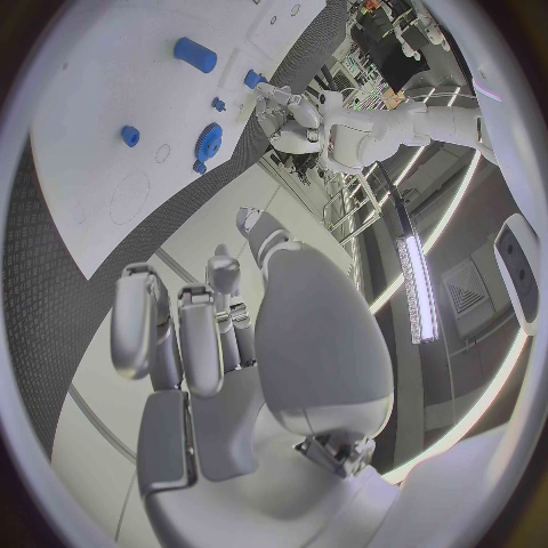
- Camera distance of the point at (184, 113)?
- 13.8 centimetres
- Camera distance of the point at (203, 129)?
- 19.7 centimetres
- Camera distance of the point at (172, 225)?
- 32.9 centimetres
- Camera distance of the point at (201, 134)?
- 19.9 centimetres
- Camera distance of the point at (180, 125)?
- 14.8 centimetres
